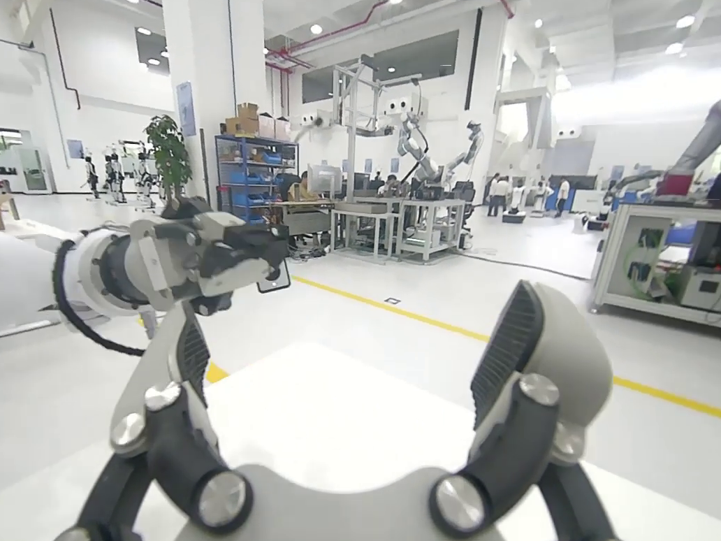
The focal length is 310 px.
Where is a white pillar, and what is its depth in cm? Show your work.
Location: (213, 10)
Edges: (171, 72), (264, 60)
Size in the image = sqrt((264 - 171)^2 + (72 - 60)^2) = 94 px
Real size: about 135.5 cm
Depth = focal length * real size / size in the image = 310 * 135.5 / 94 = 446.9 cm
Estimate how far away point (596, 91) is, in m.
5.71
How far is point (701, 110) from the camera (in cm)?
492.7
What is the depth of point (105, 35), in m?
6.02
